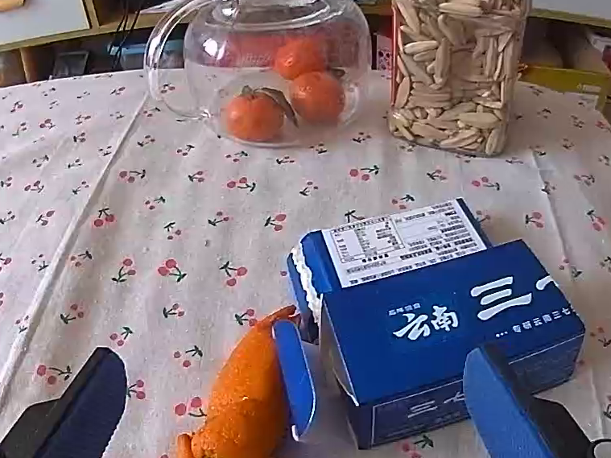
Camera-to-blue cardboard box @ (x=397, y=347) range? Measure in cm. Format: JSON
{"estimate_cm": 18.8}
